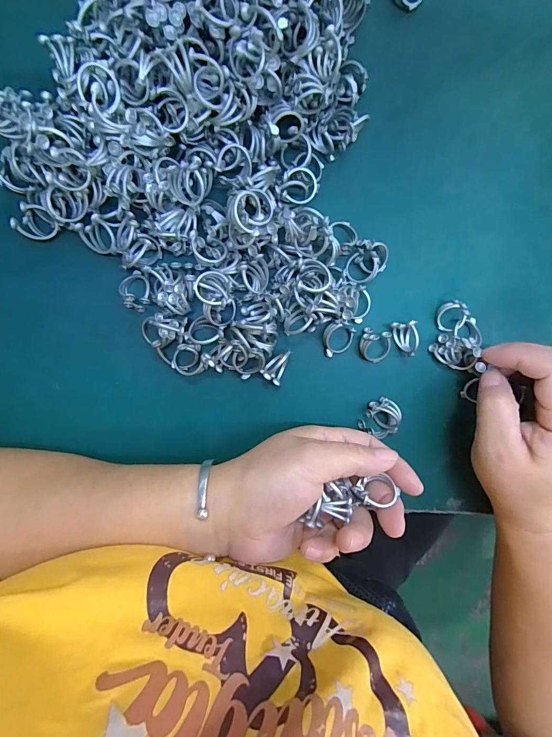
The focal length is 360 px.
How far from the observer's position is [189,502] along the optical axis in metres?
0.192

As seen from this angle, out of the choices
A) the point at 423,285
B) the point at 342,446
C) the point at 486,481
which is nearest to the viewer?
the point at 342,446

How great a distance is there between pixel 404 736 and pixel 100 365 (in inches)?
10.04

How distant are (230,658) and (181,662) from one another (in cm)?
2.2

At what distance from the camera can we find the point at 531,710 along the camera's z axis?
23.3 cm

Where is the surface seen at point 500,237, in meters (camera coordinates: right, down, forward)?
(0.162, -0.094, 0.260)

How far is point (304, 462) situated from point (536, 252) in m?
0.234

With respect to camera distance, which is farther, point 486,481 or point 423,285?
point 423,285

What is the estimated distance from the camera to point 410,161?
0.821 ft

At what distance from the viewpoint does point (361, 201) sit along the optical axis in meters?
0.247

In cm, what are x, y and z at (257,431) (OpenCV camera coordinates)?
(-1.3, 4.4, 24.9)

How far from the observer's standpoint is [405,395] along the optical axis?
0.261 metres

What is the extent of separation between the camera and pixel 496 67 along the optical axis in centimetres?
24.9

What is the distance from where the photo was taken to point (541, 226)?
263mm

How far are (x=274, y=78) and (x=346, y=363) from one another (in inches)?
6.87

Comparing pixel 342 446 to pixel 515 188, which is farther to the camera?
pixel 515 188

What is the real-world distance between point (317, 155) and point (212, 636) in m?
0.276

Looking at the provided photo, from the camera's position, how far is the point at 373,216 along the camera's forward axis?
249 mm

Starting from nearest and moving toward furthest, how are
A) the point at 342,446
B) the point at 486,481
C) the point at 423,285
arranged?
the point at 342,446
the point at 486,481
the point at 423,285

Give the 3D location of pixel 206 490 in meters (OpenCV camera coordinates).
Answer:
(-0.038, 0.066, 0.195)

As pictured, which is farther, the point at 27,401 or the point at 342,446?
the point at 27,401

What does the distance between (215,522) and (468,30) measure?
35.5 cm

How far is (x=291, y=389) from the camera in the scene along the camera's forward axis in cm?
25.3
